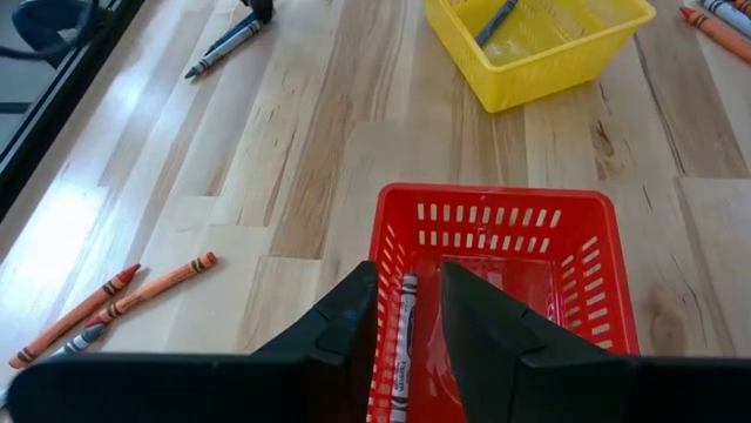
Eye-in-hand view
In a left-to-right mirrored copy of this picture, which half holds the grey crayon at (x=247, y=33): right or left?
right
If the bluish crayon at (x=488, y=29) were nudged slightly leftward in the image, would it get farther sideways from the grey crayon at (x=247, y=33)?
no
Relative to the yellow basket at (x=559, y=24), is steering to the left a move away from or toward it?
away from
